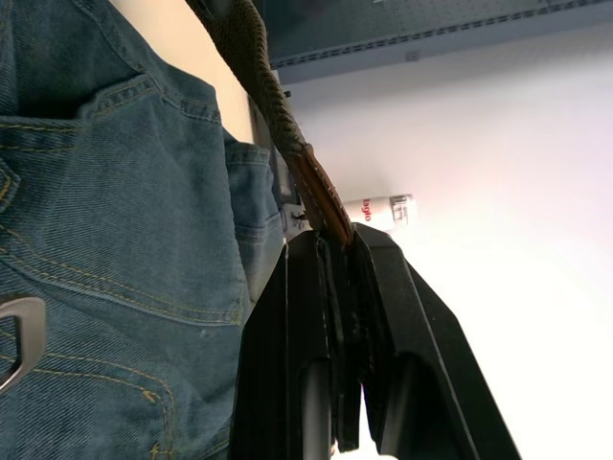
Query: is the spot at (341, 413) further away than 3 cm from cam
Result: yep
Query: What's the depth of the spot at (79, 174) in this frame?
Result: ~5.9 in
